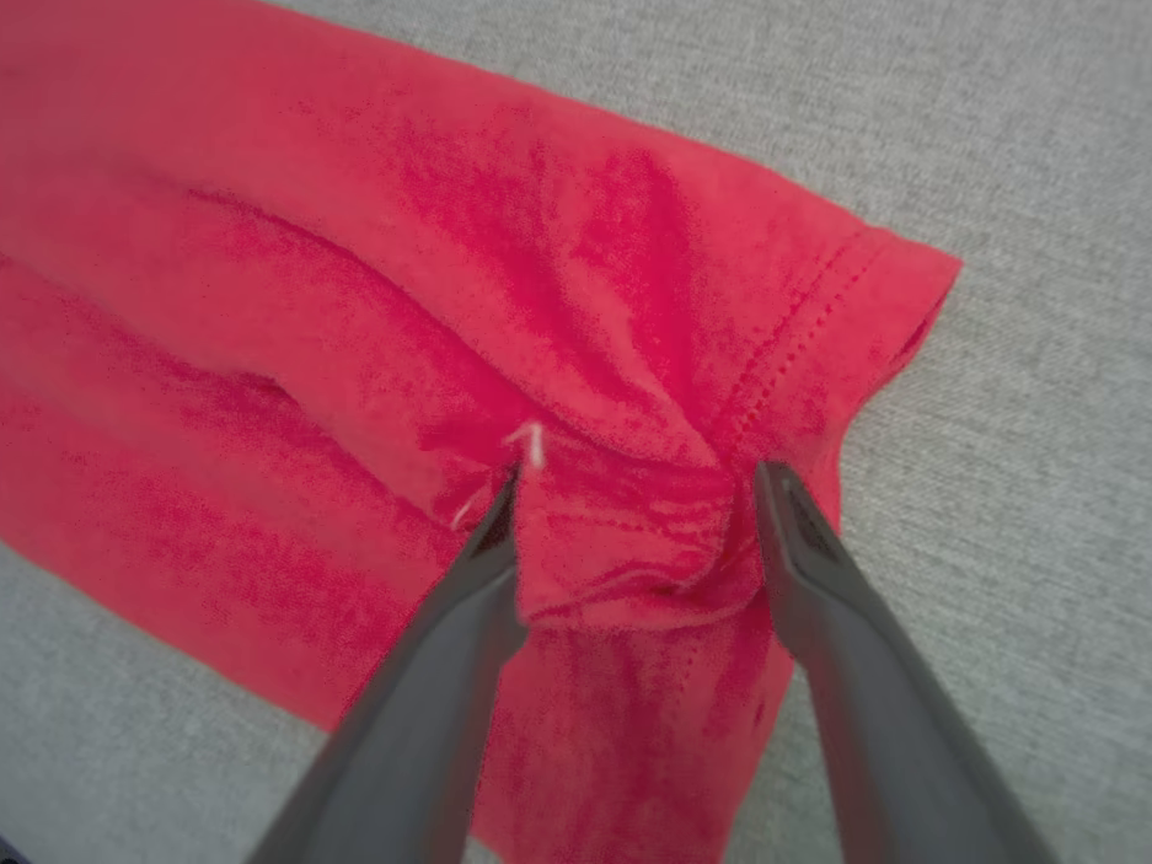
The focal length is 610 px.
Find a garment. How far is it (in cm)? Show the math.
Location: (279, 275)
Endpoints: (188, 652), (431, 55)
Size in pixels = √((431 - 188)² + (652 - 55)²) = 645 px
Actual size ≈ 13.9 cm
Depth = focal length × actual size / size in pixels = 610 × 13.9 / 645 = 13.1 cm
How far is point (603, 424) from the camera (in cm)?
10.7
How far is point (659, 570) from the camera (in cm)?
10.1
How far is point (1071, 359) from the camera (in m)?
0.111
